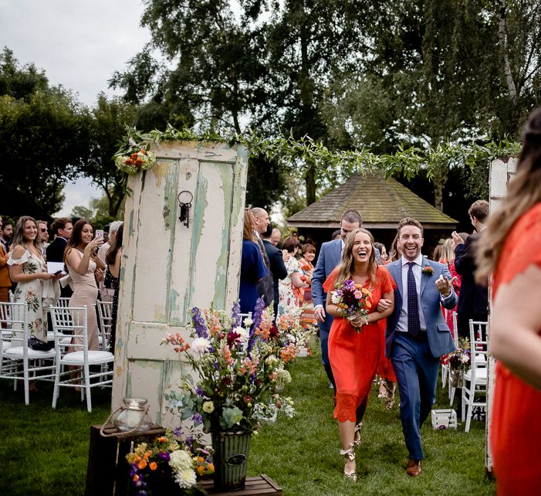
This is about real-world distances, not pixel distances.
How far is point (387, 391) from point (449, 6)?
15.8 meters

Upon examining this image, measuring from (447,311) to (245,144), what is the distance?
17.0 feet

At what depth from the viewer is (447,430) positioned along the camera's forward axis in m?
6.79

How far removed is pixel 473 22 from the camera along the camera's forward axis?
1903cm

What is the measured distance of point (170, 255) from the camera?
5.23m

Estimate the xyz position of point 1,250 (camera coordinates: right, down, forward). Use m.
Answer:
(-3.86, 0.04, 8.89)

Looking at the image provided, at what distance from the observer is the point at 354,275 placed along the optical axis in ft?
18.6

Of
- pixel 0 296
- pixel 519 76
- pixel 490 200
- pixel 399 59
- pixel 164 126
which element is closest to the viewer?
pixel 490 200

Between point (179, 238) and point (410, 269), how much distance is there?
6.91 feet

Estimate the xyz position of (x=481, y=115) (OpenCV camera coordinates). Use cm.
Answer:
(629, -395, 1850)

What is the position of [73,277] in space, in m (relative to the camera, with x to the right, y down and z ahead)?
(-2.52, 0.38, 7.93)

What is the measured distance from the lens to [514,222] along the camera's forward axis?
1731 mm

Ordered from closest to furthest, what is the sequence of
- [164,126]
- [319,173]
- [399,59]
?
1. [319,173]
2. [399,59]
3. [164,126]

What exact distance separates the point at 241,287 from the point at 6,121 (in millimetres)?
27482

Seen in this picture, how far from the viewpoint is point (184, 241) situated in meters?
5.24

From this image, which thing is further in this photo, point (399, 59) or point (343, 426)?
point (399, 59)

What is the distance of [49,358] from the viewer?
7.66 metres

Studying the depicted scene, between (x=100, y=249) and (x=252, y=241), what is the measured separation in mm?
3591

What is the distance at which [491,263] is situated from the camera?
6.06 ft

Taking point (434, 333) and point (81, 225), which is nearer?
point (434, 333)

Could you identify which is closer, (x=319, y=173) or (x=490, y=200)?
(x=490, y=200)

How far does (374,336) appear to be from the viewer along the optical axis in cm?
556

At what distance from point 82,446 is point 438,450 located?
3412 millimetres
